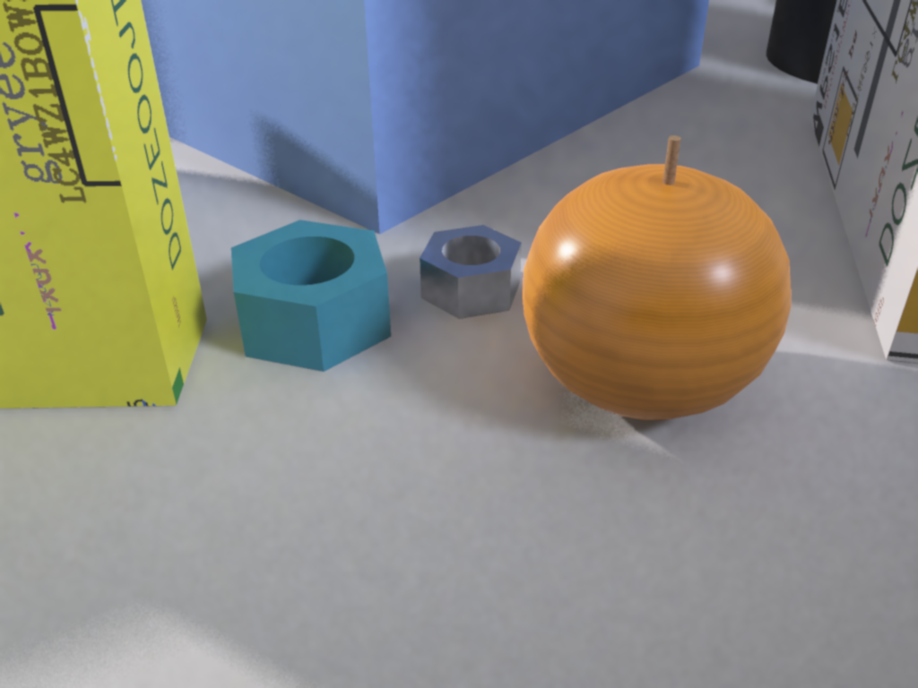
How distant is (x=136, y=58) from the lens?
0.648 ft

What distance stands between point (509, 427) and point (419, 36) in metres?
0.124

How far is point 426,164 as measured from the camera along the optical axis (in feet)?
0.964

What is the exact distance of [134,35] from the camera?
19.7 centimetres

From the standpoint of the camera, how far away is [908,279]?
0.224m

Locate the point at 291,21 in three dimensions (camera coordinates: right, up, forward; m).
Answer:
(-0.049, 0.096, 0.272)

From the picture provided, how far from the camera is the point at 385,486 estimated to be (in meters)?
0.201

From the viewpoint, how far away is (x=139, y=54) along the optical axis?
19.9 cm

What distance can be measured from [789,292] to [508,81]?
0.146 metres

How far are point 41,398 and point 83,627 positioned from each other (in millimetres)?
70

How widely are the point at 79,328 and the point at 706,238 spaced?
0.139 m

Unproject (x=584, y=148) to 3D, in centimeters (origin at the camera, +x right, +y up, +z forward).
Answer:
(4.7, 7.3, 34.1)

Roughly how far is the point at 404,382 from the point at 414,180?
0.088 metres

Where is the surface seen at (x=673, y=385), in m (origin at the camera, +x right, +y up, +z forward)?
(0.045, -0.009, 0.190)

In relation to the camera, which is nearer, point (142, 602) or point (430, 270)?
point (142, 602)

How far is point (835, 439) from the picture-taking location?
0.696 ft

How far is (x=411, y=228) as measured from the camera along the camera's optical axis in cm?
29.3

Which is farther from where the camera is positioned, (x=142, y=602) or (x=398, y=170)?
(x=398, y=170)

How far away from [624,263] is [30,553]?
0.134 m

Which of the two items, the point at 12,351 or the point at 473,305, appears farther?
the point at 473,305

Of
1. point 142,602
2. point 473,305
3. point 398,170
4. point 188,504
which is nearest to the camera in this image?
point 142,602

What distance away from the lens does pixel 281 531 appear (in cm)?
19.1

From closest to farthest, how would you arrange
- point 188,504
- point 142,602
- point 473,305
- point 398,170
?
point 142,602, point 188,504, point 473,305, point 398,170
